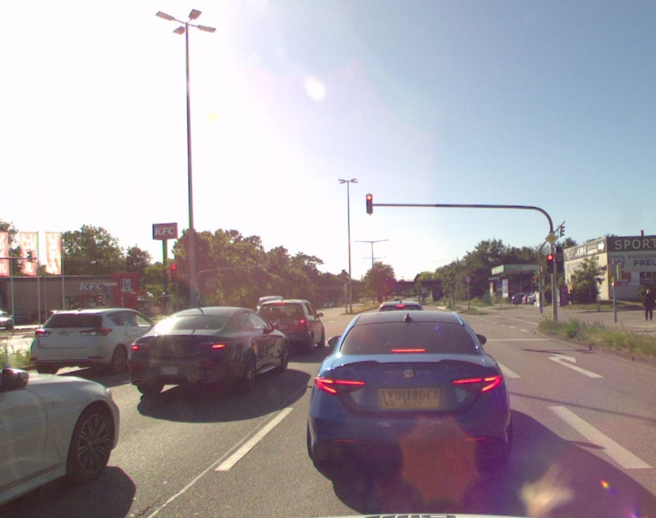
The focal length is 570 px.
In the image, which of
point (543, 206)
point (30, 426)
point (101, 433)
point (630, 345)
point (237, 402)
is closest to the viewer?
point (30, 426)

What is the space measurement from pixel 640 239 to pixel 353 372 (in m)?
55.4

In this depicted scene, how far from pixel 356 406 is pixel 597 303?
46.7 meters

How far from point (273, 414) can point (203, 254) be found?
67.6 meters

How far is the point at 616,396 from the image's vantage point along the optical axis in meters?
8.17

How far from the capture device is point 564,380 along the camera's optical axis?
987cm

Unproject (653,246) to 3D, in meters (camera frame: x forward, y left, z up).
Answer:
(51.21, -31.28, 1.22)

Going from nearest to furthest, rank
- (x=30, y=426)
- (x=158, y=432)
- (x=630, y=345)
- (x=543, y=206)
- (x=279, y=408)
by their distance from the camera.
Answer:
1. (x=30, y=426)
2. (x=158, y=432)
3. (x=279, y=408)
4. (x=630, y=345)
5. (x=543, y=206)

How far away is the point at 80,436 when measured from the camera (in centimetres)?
497

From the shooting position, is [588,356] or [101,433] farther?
[588,356]

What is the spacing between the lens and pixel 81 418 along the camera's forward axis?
5023 millimetres

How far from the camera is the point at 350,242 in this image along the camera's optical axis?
62072 millimetres

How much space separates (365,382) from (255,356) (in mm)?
5863

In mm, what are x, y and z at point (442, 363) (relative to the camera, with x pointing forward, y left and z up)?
(4540, -956, -843)

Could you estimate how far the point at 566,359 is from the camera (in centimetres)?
1352

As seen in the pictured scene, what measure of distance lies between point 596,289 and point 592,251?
654 centimetres

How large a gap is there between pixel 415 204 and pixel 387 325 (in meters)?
20.3

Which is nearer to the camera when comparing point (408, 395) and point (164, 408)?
point (408, 395)

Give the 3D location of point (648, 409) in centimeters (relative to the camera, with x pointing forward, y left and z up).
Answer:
(712, -436, -201)

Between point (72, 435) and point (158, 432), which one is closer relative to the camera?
point (72, 435)

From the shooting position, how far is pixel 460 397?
4.52m

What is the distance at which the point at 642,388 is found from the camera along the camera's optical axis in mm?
8896

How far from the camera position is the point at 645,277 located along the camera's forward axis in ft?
168
